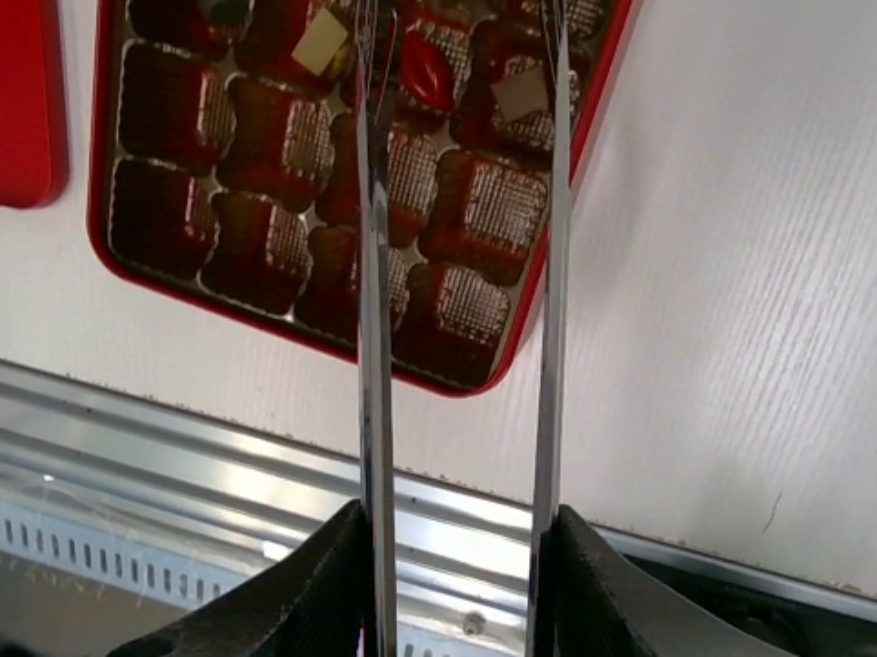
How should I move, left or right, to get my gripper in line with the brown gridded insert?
left

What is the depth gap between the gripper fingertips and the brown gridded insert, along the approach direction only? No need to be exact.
About 18 cm.

